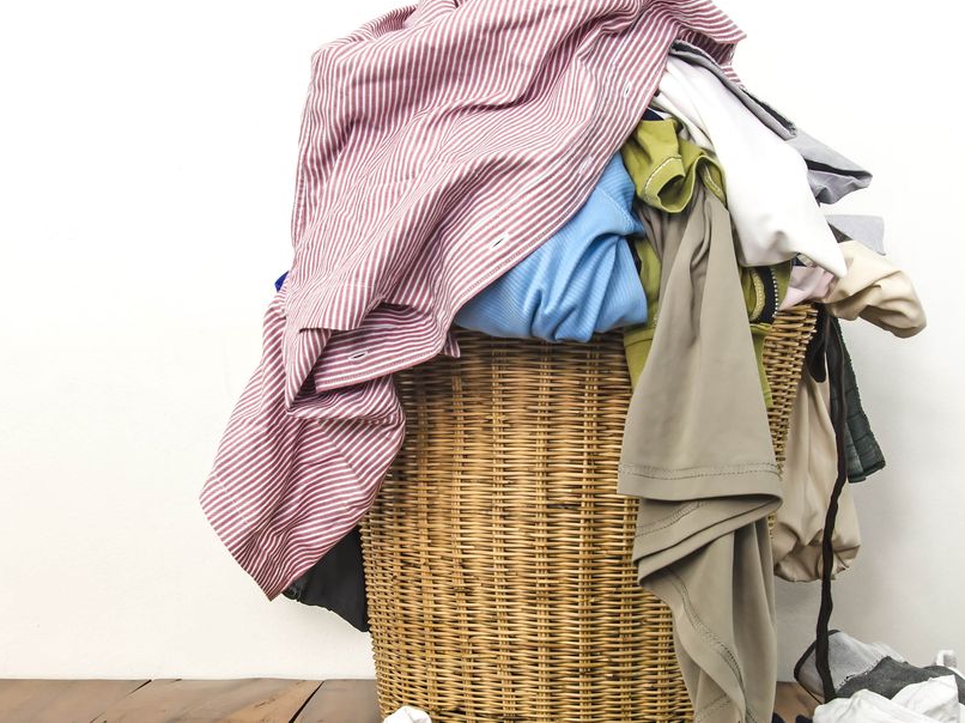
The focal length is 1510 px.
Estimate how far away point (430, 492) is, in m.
1.574
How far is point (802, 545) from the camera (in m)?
1.817
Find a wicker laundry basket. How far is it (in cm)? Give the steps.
Position in the image: (527, 536)
Endpoints: (471, 717), (578, 346)
Span in the image = √((578 - 471)² + (717 - 346)²) = 386 px
Physical span ≈ 40.0 cm
Depth = focal length · physical span / span in the image = 1510 · 40.0 / 386 = 156.5 cm
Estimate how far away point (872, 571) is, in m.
2.074
